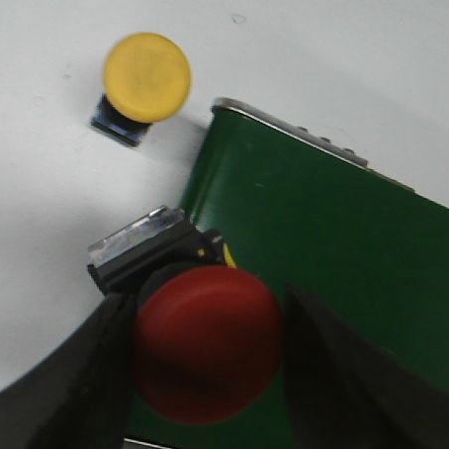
A grasp on the red button seen at x=208, y=341 requires a jaw opening of about 35 millimeters.
Between the yellow button seen at x=147, y=76 and the red button seen at x=208, y=341, the nearer to the camera turns out to be the red button.
The camera sees the green belt at a depth of 243 millimeters.
